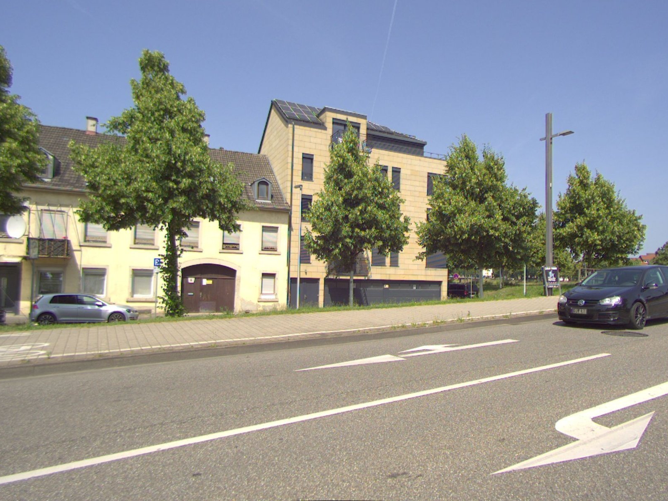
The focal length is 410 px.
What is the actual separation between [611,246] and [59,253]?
2946 centimetres

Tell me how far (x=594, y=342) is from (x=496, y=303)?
20.3ft

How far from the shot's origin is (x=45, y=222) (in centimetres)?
2165

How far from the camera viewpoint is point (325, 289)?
28.2 m

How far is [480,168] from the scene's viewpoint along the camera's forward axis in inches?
749

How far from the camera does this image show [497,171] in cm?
1952

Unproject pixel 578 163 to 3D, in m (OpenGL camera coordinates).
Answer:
(14.26, 4.85, -23.77)

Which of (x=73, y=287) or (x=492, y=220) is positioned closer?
(x=492, y=220)

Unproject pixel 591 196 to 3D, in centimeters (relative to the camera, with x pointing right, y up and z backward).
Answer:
(1409, 284, -2223)

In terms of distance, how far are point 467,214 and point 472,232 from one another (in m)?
0.82

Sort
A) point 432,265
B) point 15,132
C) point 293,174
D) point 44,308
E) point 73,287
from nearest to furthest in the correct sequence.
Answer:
1. point 15,132
2. point 44,308
3. point 73,287
4. point 293,174
5. point 432,265

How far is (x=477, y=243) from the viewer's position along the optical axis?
20179 millimetres

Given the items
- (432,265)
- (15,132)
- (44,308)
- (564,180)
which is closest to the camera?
(15,132)

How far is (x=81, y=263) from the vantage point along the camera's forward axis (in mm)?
22239

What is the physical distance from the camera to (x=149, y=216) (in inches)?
573

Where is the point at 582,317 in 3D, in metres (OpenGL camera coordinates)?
(6.76, -1.74, -11.05)

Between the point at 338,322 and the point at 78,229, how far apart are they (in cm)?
1874

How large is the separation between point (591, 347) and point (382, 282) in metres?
22.9

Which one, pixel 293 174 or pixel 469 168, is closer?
pixel 469 168

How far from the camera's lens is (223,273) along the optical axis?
25.4 meters

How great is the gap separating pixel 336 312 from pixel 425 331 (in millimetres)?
2720

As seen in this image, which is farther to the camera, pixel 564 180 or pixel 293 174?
pixel 293 174

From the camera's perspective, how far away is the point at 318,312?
11240mm
